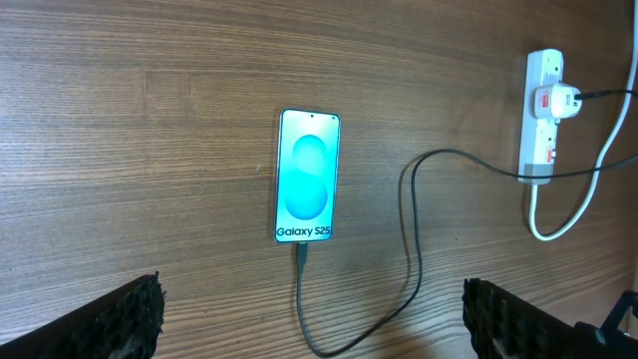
L/R offset from the gripper to the phone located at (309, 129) (millimetres; count right as positive):
-11
fingertip plane to the phone (millimetres):
273
